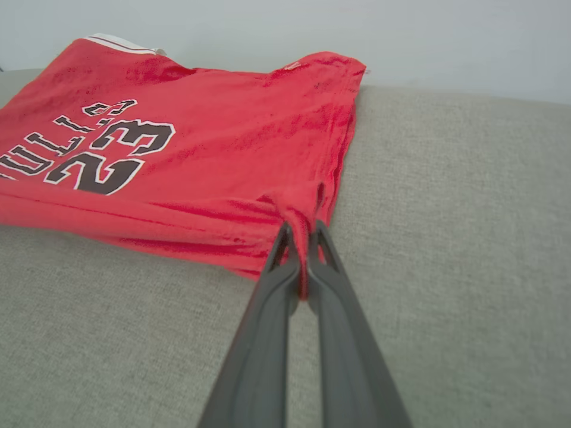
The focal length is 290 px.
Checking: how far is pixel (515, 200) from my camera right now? 0.192 meters
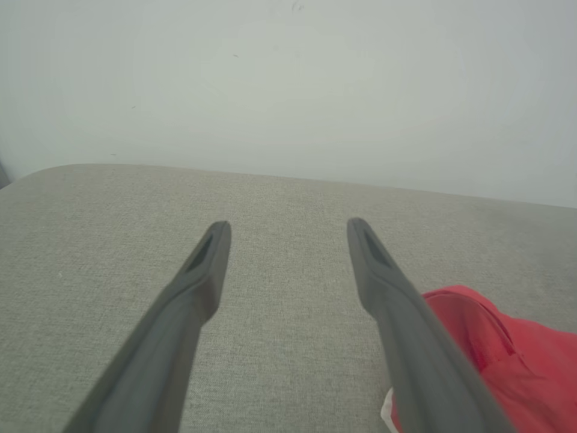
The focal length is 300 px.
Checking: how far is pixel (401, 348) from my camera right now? 0.065 meters
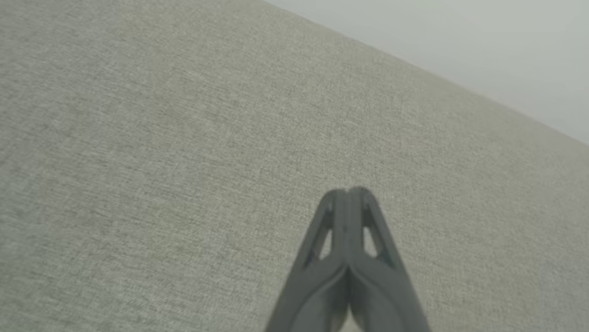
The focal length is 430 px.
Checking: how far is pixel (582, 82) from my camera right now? 0.609 meters
